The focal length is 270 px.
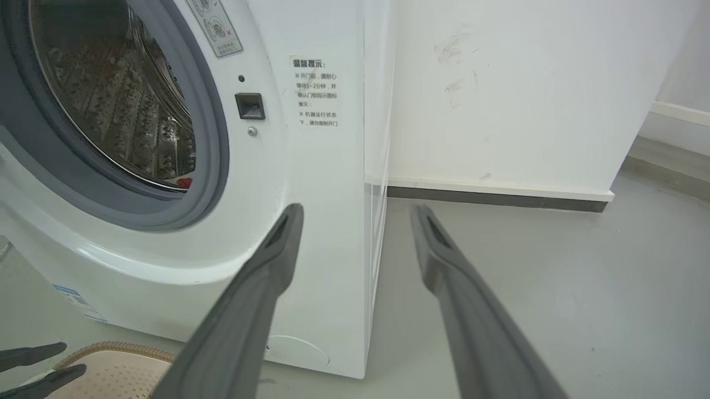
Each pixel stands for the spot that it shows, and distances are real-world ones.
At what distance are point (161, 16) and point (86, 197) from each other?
28.8 centimetres

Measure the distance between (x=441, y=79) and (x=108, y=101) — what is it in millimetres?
760

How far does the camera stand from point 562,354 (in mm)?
499

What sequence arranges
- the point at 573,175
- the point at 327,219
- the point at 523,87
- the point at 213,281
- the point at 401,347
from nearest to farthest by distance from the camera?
1. the point at 327,219
2. the point at 213,281
3. the point at 401,347
4. the point at 523,87
5. the point at 573,175

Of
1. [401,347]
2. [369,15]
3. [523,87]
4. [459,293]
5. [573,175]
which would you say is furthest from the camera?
[573,175]

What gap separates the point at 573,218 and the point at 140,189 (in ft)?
3.556

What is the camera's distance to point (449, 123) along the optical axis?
2.525 feet

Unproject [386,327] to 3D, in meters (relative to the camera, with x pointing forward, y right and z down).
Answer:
(0.557, 0.069, 0.270)

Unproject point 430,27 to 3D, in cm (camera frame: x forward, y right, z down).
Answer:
(65.8, 19.0, -41.0)

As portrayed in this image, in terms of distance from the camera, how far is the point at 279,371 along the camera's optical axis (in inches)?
19.34

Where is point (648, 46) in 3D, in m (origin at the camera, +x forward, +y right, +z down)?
(0.586, 0.687, -0.347)

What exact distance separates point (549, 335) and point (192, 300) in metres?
0.661

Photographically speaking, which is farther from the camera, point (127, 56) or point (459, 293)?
point (127, 56)

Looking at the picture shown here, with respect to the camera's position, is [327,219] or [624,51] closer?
[327,219]

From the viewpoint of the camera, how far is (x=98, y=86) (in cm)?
52.1

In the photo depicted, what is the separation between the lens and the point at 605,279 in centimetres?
63.4

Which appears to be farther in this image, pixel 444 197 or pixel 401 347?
pixel 444 197

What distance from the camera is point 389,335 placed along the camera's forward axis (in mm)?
543

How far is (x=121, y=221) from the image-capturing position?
35.7 centimetres

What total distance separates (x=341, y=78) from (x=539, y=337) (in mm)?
627

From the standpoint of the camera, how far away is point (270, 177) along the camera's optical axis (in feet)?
0.867

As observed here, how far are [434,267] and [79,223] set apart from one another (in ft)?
1.692

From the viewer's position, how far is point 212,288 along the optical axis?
36.4 centimetres
